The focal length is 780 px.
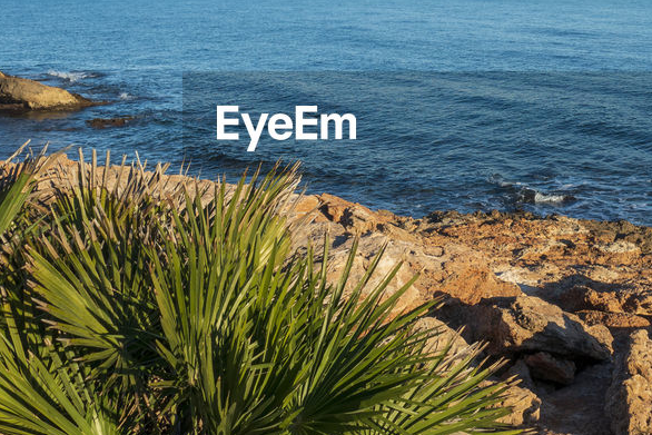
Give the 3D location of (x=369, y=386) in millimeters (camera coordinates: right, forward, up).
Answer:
(237, 4130, -851)

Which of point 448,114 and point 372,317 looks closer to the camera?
point 372,317

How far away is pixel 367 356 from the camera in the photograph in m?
4.28

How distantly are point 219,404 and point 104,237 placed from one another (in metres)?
1.50

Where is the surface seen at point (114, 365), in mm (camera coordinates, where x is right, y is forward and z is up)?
(-1090, 4326, -752)

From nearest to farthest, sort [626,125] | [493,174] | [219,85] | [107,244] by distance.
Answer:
1. [107,244]
2. [493,174]
3. [626,125]
4. [219,85]

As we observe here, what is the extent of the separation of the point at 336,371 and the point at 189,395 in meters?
0.77

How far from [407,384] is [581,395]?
695cm

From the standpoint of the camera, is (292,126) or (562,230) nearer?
(562,230)

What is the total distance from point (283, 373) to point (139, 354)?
2.56ft

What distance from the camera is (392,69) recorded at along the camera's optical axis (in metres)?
57.1

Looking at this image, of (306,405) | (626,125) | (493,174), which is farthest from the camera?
(626,125)

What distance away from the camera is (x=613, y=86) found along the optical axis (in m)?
45.2

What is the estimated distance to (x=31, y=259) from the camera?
4.29m

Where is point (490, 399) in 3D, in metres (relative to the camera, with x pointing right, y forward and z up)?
(0.97, 4.68, -1.06)

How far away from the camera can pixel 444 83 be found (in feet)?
161

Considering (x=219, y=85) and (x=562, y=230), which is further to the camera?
(x=219, y=85)

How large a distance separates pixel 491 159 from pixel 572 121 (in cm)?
798

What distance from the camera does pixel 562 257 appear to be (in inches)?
727

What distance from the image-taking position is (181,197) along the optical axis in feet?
18.7

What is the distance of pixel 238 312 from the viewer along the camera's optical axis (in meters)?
4.40

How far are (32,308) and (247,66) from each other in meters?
63.0

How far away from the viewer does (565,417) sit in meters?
9.77
